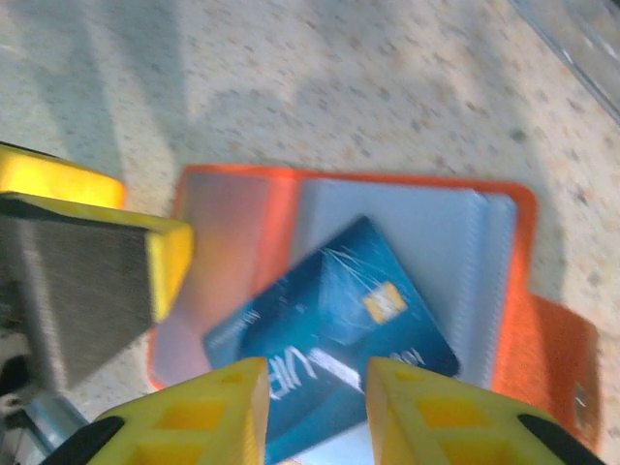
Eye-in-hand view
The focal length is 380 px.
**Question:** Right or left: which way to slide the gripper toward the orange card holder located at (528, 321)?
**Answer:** right

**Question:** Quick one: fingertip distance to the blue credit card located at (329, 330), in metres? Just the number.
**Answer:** 0.039

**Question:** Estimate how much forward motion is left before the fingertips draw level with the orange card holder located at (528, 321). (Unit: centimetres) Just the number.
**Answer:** 1.6

